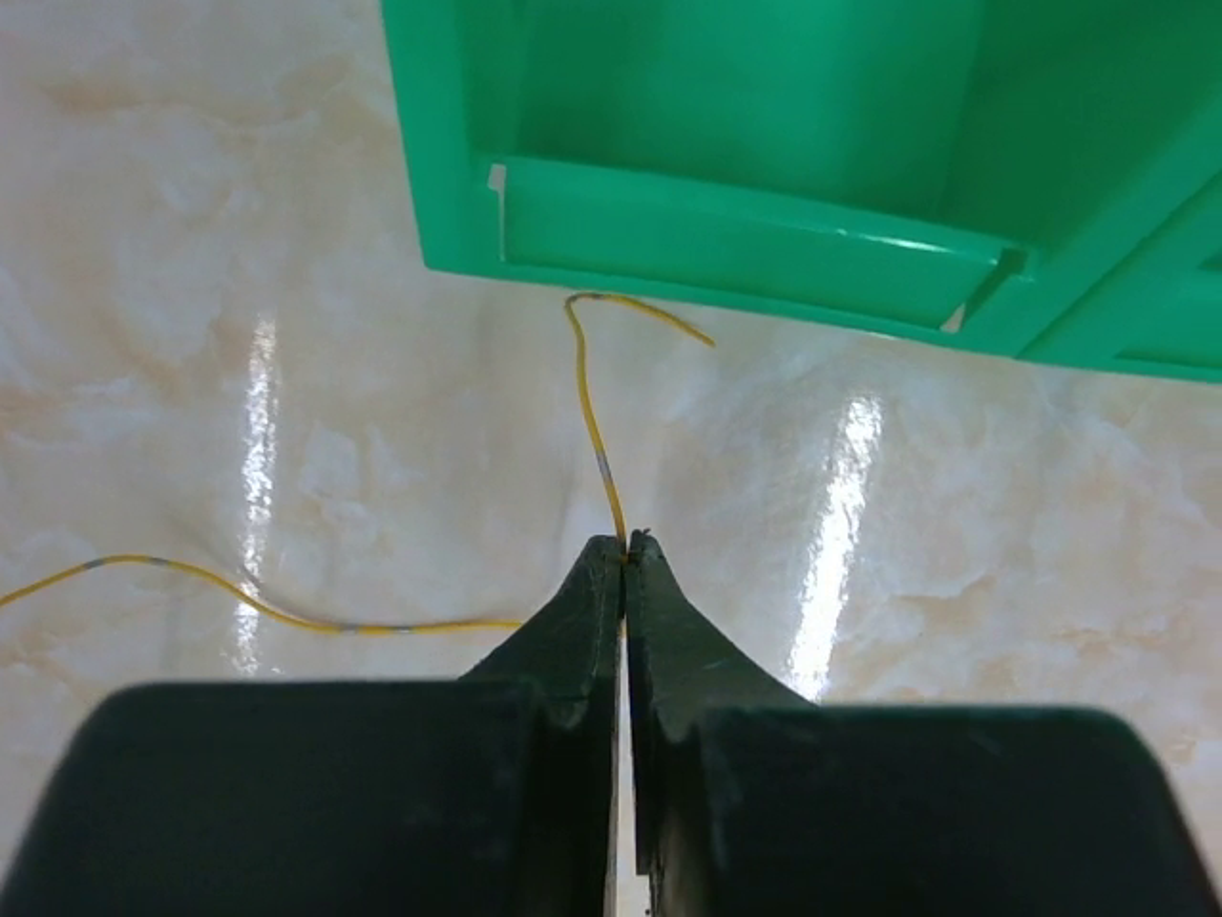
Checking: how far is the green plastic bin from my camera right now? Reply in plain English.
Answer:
Around 0.137 m.
